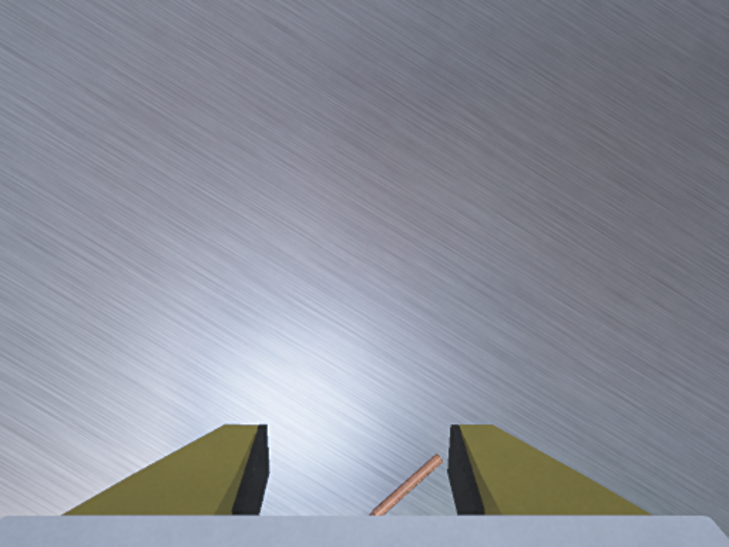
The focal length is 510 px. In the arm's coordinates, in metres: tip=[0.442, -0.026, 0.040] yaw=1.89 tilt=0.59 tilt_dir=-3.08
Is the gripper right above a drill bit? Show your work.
Drill bit: at (407, 486)
Spot straight below the gripper: (344, 441)
Gap right in the picture ≈ 0.017 m
Gap up in the picture ≈ -0.012 m
Picture right, in the arm's axes = (cos(yaw), sin(yaw)) = (cos(1.89), sin(1.89)) = (-0.314, 0.949)
Picture up, in the arm's axes = (-sin(yaw), cos(yaw)) = (-0.949, -0.314)
Move = gap right · picture right + gap up · picture up = 0.017 · (-0.314, 0.949) + (-0.012) · (-0.949, -0.314) = (0.006, 0.020) m
Goal = tip + move = (0.442, -0.026) + (0.006, 0.020) = (0.448, -0.006) m
Length of the move = √(0.006² + 0.020²) = 0.021 m
Lined up (within 0.02 m)? 0.021 ≥ 0.02, so no
